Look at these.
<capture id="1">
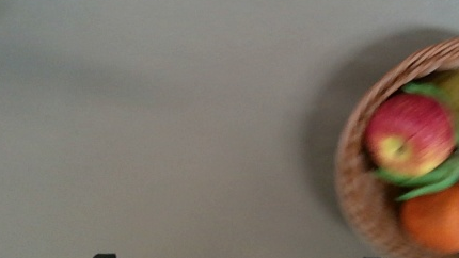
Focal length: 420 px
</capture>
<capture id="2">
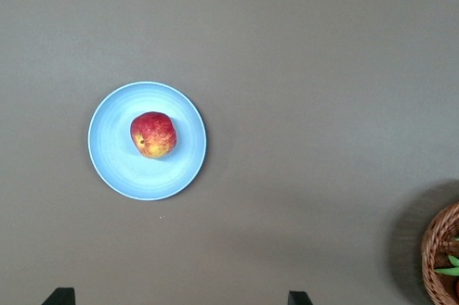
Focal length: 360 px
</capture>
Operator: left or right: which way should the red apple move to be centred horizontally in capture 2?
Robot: right
